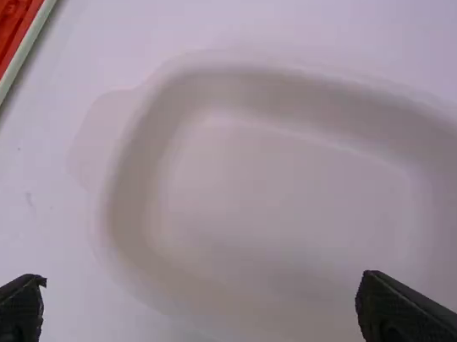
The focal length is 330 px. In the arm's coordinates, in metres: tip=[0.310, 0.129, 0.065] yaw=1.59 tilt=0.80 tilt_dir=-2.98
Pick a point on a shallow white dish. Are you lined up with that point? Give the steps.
Shallow white dish: at (265, 181)
Spot straight below the gripper: (228, 289)
Gap right in the picture ≈ 0.025 m
Gap up in the picture ≈ 0.063 m
Picture right, in the arm's axes = (cos(yaw), sin(yaw)) = (cos(1.59), sin(1.59)) = (-0.019, 1.000)
Picture up, in the arm's axes = (-sin(yaw), cos(yaw)) = (-1.000, -0.019)
Move = gap right × picture right + gap up × picture up = 0.025 × (-0.019, 1.000) + 0.063 × (-1.000, -0.019) = (-0.063, 0.024) m
New position = tip + move = (0.310, 0.129) + (-0.063, 0.024) = (0.247, 0.153) m
Length of the move = √((-0.063)² + 0.024²) = 0.067 m
Lined up (within 0.02 m)? 0.067 ≥ 0.02, so no
